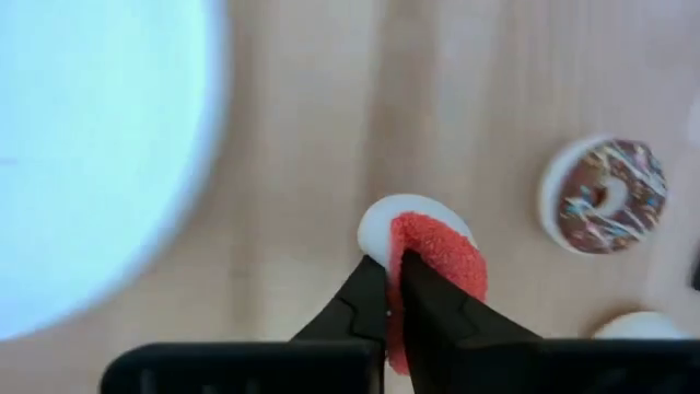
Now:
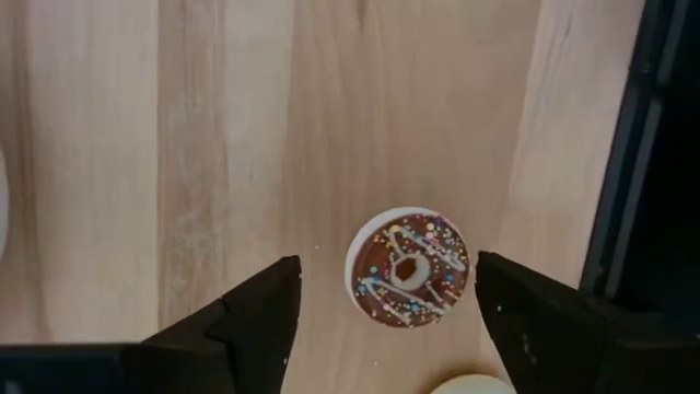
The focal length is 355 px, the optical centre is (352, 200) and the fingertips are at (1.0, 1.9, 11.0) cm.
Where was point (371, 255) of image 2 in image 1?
[581, 175]
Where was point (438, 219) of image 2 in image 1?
[643, 143]
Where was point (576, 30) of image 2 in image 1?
out of view
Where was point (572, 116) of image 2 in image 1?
out of view
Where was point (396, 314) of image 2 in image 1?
[599, 237]
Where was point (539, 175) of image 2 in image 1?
out of view
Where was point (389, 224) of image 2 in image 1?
[598, 146]
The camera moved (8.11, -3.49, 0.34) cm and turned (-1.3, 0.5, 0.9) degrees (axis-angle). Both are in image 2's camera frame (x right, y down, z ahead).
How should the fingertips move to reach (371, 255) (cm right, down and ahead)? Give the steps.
Match in image 1: (581, 175)
Lens distortion: small
Without the rotation = (581, 175) rotated by (1.3, -0.5, -0.9) degrees = (577, 163)
Disparity in x = 577 - 371 = 206 px
Pixels from centre = 577 - 352 = 225 px
Depth = (focal length * move right - pixels from centre * move ahead) / disparity = (355 * 8.11 - 225 * 0.34) / 206 = (2879.05 - 76.5) / 206 = 2802.55 / 206 = 13.6 cm
Right of the camera = (x - centre x) * depth / focal length = (371 - 352) * 13.6 / 355 = 0.7 cm
Down from the camera = (y - centre y) * depth / focal length = (255 - 200) * 13.6 / 355 = 2.1 cm
Offset = (right, down, depth) - fingertips = (0.7, 2.1, 13.6) - (1.0, 1.9, 11.0) = (-0.3, 0.2, 2.6) cm
Between the fingers? no
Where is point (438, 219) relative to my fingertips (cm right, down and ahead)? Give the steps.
Match in image 1: (643, 143)
Lens distortion: small
Without the rotation = (643, 143) rotated by (1.3, -0.5, -0.9) degrees = (638, 131)
Disparity in x = 638 - 438 = 200 px
Pixels from centre = 638 - 352 = 286 px
Depth = (focal length * move right - pixels from centre * move ahead) / disparity = (355 * 8.11 - 286 * 0.34) / 200 = (2879.05 - 97.24) / 200 = 2781.81 / 200 = 13.9 cm
Right of the camera = (x - centre x) * depth / focal length = (438 - 352) * 13.9 / 355 = 3.4 cm
Down from the camera = (y - centre y) * depth / focal length = (219 - 200) * 13.9 / 355 = 0.7 cm
Offset = (right, down, depth) - fingertips = (3.4, 0.7, 13.9) - (1.0, 1.9, 11.0) = (2.4, -1.2, 2.9) cm
Between the fingers? no
